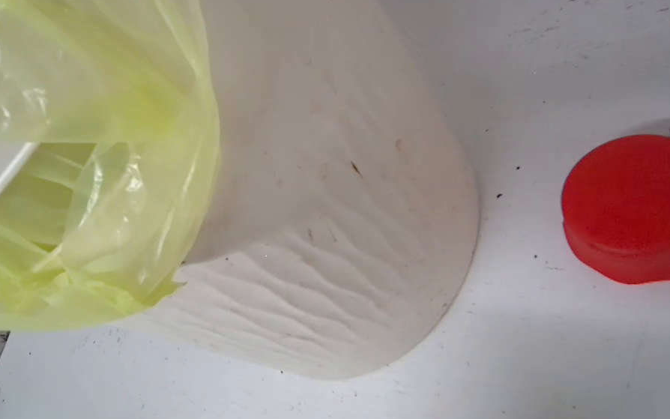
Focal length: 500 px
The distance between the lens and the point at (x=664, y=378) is 28.0cm.
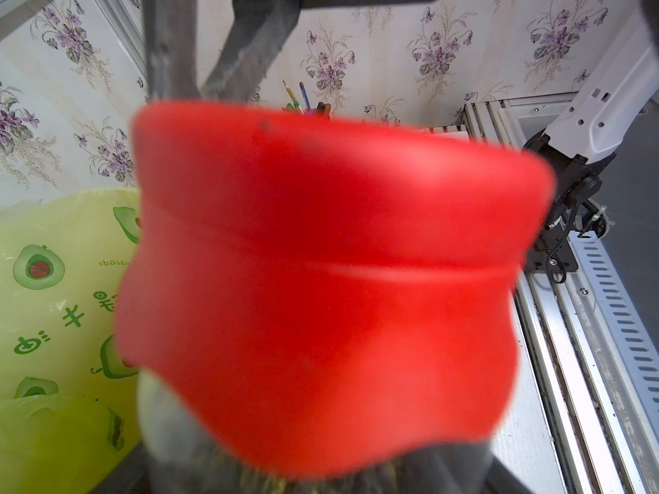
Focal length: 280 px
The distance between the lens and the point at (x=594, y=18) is 54.1cm.
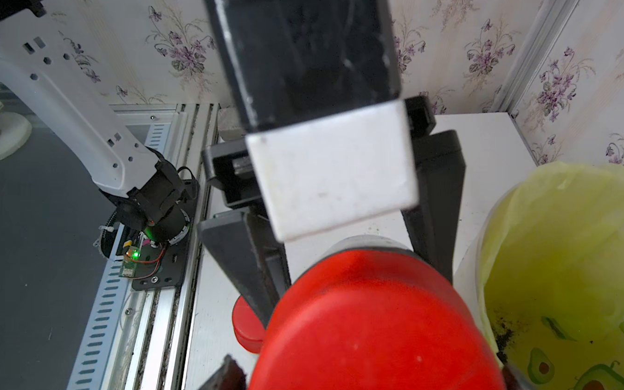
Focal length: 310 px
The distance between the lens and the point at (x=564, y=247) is 30.5cm.
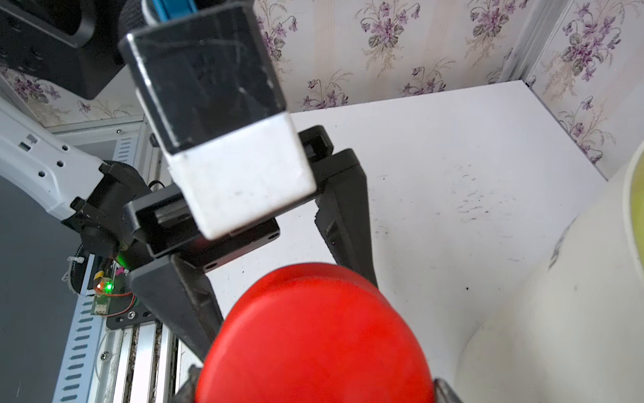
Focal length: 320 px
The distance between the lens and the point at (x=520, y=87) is 70.6cm.
